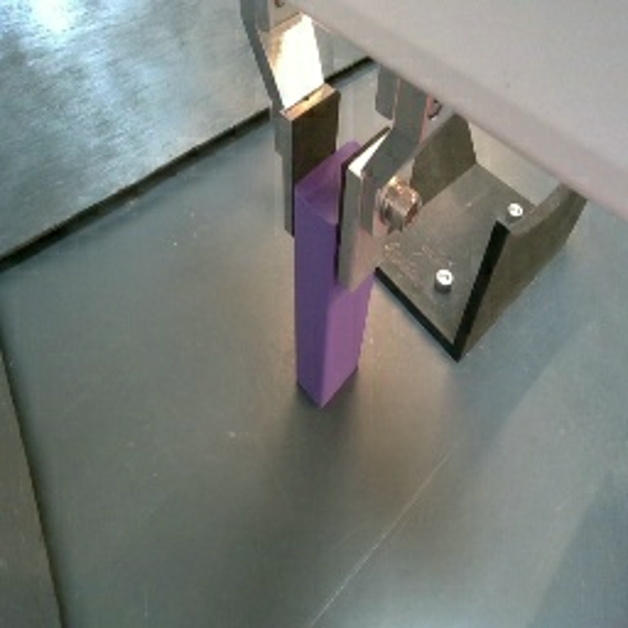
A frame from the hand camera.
Question: the camera and the spot at pixel (x=57, y=244) less than 500 mm apart? Reply YES or NO.
Answer: YES.

Question: the camera and the spot at pixel (x=42, y=472) less than 89 mm apart? Reply YES or NO.
Answer: NO.

Question: the camera and the spot at pixel (x=540, y=408) less than 100 mm apart? Reply YES or NO.
Answer: NO.

Question: the camera and the spot at pixel (x=415, y=408) less than 400 mm apart? Reply YES or NO.
Answer: YES.

Question: the camera and the spot at pixel (x=273, y=217) less than 120 mm apart? Reply YES or NO.
Answer: NO.

Question: the camera and the spot at pixel (x=437, y=381) less than 90 mm apart? Reply YES or NO.
Answer: NO.

